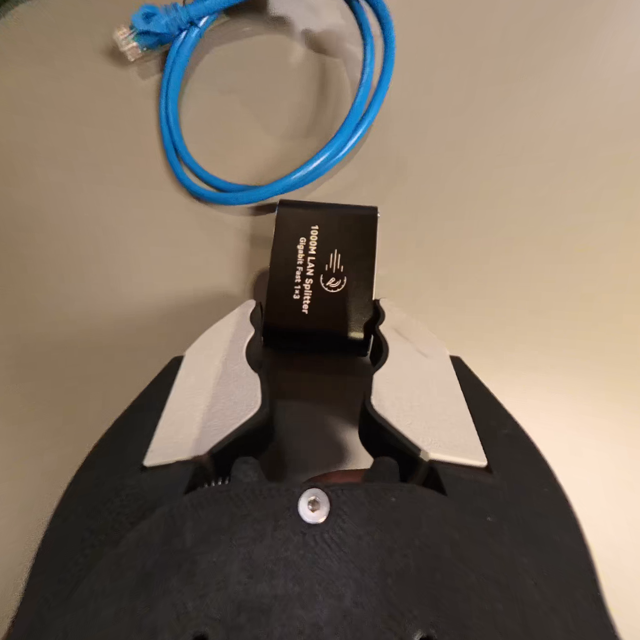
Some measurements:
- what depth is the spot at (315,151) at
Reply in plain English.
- The spot at (315,151) appears at a camera distance of 159 mm.
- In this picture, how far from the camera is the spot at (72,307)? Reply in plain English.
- Judging by eye, the spot at (72,307) is 151 mm from the camera.
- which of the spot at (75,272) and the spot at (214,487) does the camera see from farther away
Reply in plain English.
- Between the spot at (75,272) and the spot at (214,487), the greater distance from the camera belongs to the spot at (75,272).
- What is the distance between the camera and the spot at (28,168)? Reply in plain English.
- The z-distance from the camera to the spot at (28,168) is 164 mm.
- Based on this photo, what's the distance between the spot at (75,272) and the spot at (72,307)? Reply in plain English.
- The spot at (75,272) and the spot at (72,307) sit about 20 mm from each other.
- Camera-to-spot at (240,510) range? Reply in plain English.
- The z-distance from the camera to the spot at (240,510) is 49 mm.
